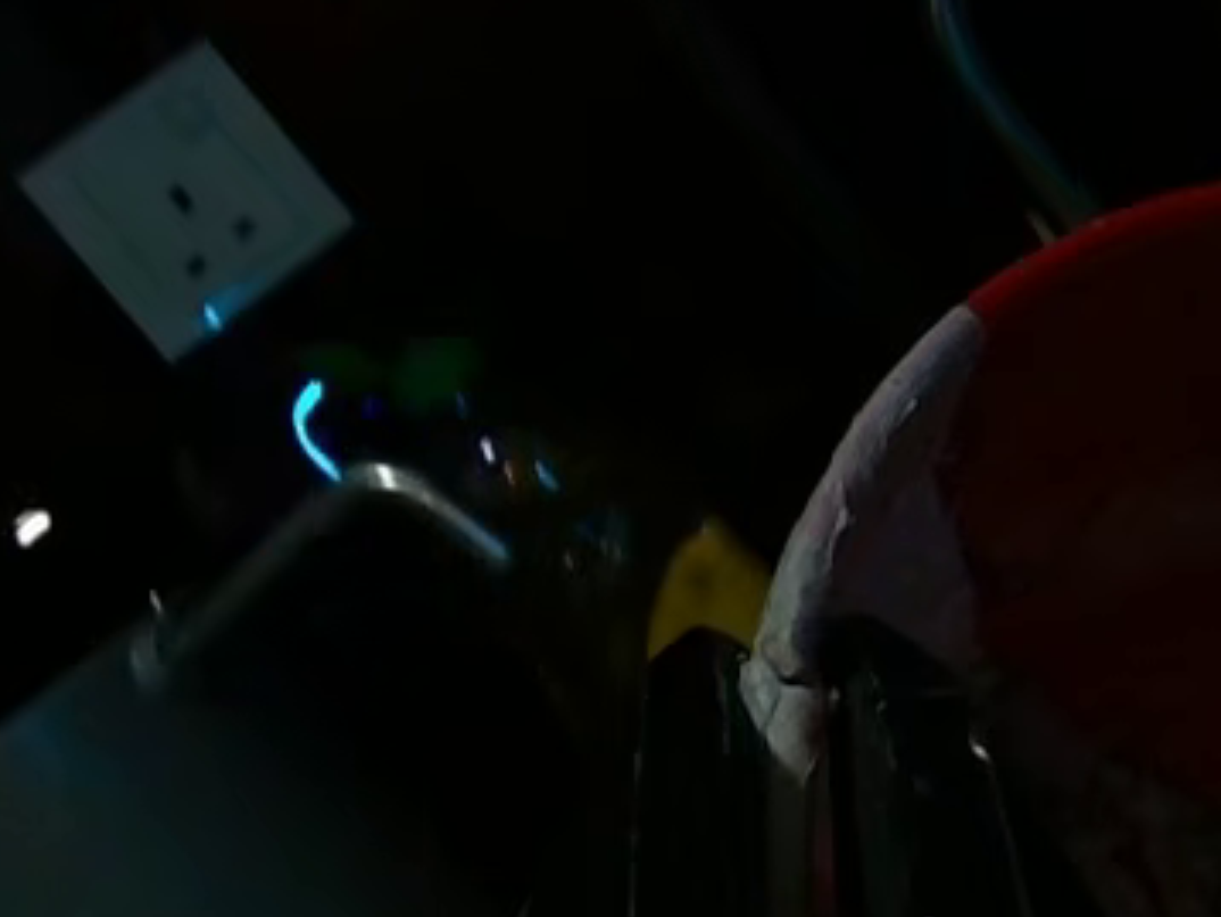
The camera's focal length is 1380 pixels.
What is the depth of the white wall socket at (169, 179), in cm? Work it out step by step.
Actual size ≈ 8.2 cm
Edge pixels: (110, 106), (262, 295)
Size in pixels = √((262 - 110)² + (295 - 106)²) = 243 px
Distance from the camera = focal length × actual size / size in pixels = 1380 × 8.2 / 243 = 46.6 cm
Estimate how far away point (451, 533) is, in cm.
29.3
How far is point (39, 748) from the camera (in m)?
0.33
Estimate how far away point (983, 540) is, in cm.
13.3
